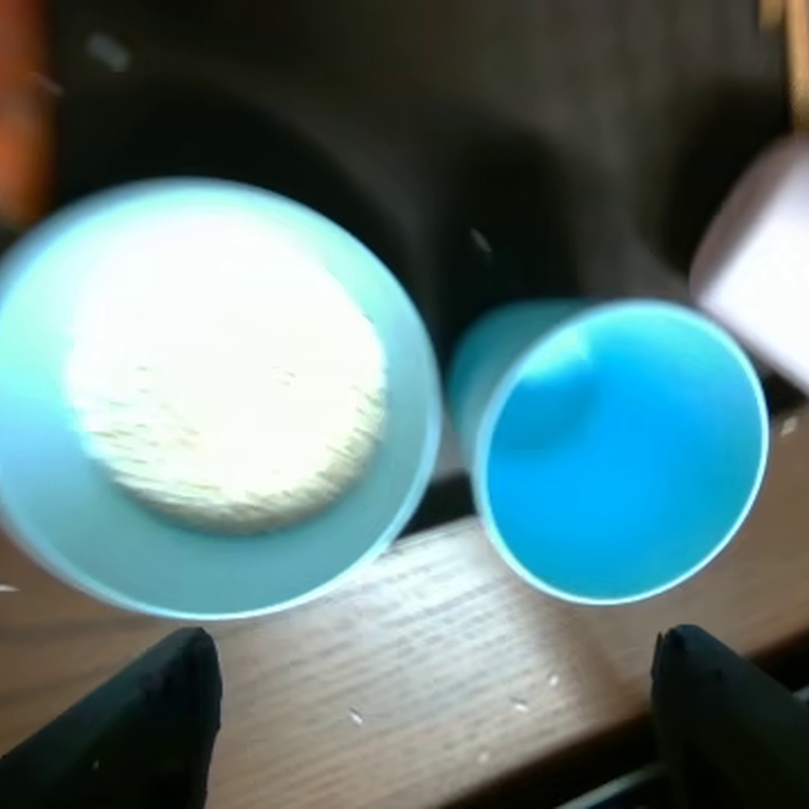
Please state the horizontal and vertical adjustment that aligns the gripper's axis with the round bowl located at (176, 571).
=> 3.0 in to the left, then 2.6 in down
